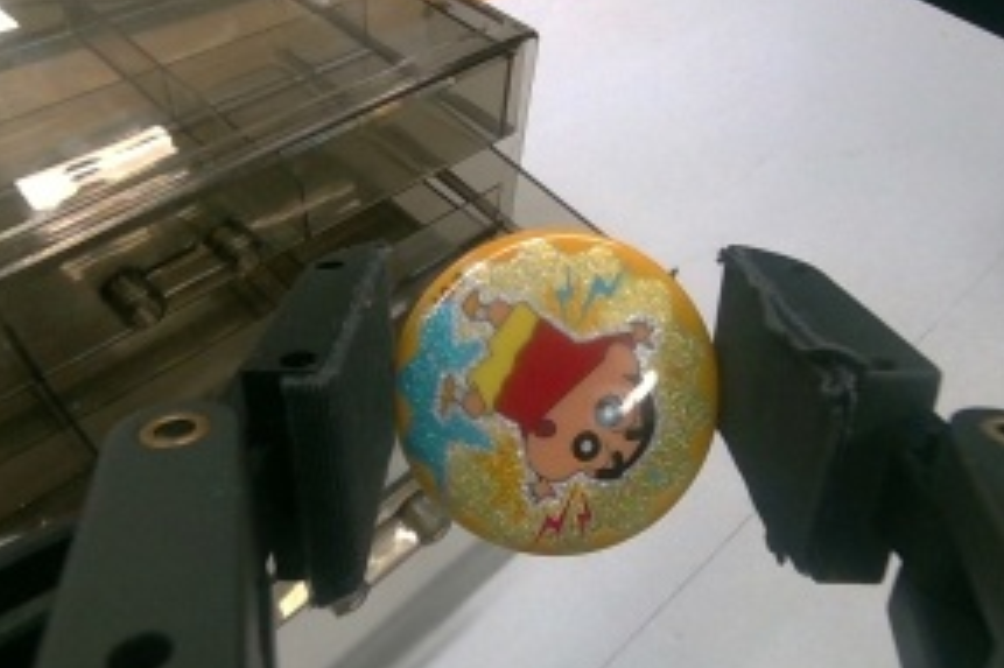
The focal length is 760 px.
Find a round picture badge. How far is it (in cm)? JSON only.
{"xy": [550, 351], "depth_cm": 9.4}
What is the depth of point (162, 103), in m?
0.18
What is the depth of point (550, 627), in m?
0.22
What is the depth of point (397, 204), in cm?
21.9
